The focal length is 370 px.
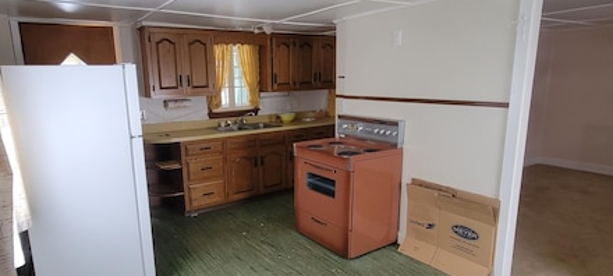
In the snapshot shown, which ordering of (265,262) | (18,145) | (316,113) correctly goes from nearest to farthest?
1. (18,145)
2. (265,262)
3. (316,113)

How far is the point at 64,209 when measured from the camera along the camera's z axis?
2.11m

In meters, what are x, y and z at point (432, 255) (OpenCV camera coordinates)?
(0.98, 0.93, 2.97)

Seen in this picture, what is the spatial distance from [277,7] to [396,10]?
0.96 meters

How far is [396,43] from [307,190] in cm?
145

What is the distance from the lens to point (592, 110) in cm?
556

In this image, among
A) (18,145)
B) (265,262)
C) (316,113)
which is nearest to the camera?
(18,145)

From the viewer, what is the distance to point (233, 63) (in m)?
4.66

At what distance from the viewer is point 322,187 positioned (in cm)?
318

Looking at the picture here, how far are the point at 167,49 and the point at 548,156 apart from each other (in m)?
5.89

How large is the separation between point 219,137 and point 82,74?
6.38 feet

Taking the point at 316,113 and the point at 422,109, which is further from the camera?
the point at 316,113

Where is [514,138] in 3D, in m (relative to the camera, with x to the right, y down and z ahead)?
(1.31, 0.01, 2.48)

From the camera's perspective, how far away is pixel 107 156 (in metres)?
2.23

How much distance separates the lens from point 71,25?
354cm

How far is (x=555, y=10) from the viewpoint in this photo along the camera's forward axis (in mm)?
3678

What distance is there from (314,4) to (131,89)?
1.53m

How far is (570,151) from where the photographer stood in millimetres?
5894

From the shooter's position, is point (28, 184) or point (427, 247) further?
point (427, 247)

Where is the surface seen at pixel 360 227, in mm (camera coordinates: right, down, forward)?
(421, 728, 3020)

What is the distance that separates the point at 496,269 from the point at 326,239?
127 centimetres

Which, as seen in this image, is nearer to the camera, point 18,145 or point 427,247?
point 18,145

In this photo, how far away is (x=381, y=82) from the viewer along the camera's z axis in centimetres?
333
